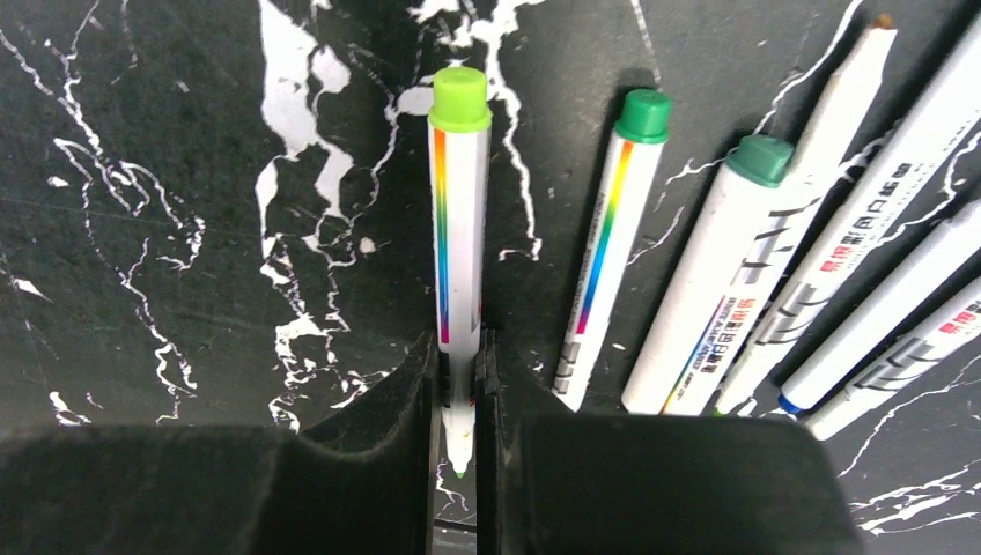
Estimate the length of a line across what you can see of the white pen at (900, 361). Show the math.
Actual span ≈ 1.1 cm
Endpoints: (890, 348), (915, 380)
Apparent span = √((915 − 890)² + (380 − 348)²) = 41 px
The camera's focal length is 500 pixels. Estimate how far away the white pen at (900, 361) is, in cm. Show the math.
Depth = focal length × actual span / apparent span = 500 × 1.1 / 41 = 13.4 cm
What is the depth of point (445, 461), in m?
0.20
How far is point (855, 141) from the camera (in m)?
0.11
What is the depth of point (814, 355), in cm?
15.0
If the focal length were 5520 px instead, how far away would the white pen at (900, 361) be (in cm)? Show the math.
Depth = focal length × actual span / apparent span = 5520 × 1.1 / 41 = 148.1 cm
